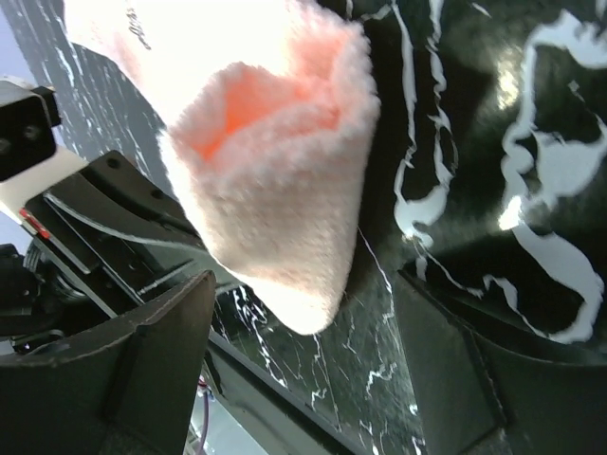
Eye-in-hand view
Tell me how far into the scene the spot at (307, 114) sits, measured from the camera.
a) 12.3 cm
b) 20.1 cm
a)
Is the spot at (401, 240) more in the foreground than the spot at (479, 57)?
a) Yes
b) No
b)
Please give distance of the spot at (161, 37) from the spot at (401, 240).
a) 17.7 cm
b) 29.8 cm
a)
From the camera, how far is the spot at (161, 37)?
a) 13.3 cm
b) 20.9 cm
b)
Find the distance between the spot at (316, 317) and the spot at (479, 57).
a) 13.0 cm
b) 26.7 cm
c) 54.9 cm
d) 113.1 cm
a)
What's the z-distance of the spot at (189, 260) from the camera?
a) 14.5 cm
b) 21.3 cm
b)
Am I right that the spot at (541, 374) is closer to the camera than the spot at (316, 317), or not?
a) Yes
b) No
a)
